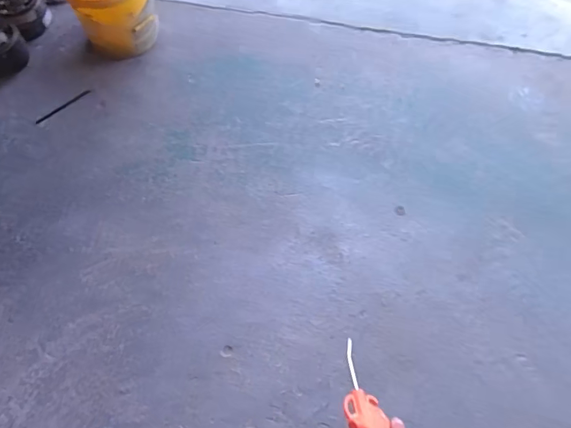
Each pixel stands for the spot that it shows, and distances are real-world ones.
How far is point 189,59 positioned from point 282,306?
832 mm

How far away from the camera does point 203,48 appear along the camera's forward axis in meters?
1.350

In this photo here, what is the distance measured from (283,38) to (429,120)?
54.0 centimetres

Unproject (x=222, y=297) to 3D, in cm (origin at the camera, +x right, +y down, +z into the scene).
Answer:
(-15.6, 19.9, 102.7)

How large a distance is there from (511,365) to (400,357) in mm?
242

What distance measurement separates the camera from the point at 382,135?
1.249 metres

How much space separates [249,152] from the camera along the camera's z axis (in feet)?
3.877

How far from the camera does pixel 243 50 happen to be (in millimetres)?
1348

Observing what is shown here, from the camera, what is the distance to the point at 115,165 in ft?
3.793

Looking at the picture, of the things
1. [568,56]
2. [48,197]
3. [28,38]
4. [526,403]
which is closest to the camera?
[526,403]

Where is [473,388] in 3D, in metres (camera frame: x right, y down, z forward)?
(0.406, 0.380, 0.997)

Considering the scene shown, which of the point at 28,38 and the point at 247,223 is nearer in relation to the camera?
the point at 247,223

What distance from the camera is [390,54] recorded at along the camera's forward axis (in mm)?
1365

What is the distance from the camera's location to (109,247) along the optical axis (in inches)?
41.24

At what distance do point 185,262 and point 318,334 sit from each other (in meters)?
0.365

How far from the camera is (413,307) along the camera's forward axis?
3.450ft

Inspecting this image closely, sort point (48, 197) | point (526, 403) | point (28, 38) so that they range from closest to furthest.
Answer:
1. point (526, 403)
2. point (48, 197)
3. point (28, 38)

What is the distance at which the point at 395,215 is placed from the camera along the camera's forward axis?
3.734 feet

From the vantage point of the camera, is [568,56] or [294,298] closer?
[294,298]

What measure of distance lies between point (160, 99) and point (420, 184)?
793mm

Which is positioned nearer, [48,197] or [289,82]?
[48,197]

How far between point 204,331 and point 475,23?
4.272 feet

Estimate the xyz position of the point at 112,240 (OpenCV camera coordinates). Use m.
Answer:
(-0.447, 0.068, 1.060)
